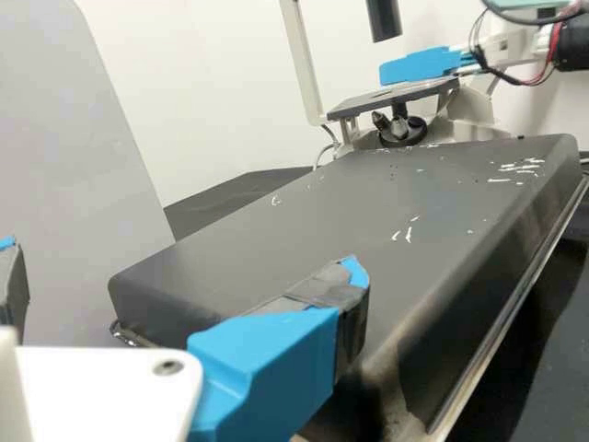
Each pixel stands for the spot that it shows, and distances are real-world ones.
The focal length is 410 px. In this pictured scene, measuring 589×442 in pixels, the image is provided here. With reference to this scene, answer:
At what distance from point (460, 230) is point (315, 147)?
78.4cm

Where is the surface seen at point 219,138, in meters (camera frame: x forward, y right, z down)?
(1.118, -0.198, -0.227)

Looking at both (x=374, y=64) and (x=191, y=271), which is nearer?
(x=191, y=271)

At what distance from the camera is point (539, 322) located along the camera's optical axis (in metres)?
0.270

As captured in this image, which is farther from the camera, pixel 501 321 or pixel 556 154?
pixel 556 154

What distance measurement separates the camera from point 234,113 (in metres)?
1.097

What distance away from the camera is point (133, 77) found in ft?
3.187

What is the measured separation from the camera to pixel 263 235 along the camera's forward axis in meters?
0.306

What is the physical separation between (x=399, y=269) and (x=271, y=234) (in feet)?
0.401

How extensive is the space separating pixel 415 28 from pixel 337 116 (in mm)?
302

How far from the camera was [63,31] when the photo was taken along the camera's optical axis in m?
0.315

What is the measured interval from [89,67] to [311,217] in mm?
212

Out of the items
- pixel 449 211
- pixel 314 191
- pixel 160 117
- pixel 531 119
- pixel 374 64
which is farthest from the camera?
pixel 160 117

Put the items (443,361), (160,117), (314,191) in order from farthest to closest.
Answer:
(160,117), (314,191), (443,361)

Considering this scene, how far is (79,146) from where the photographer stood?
0.318 m

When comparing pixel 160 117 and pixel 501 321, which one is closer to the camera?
pixel 501 321

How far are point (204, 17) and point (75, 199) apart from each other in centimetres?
88.2

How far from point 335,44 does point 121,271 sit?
2.210 ft

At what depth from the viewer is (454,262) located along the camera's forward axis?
0.649 feet

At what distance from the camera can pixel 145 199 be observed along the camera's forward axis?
1.182 ft

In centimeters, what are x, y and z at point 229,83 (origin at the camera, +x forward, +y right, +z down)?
(107.1, -16.3, -36.0)

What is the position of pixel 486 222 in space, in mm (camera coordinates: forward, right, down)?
(228, 106, 0)

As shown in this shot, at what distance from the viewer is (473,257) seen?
20.2 cm
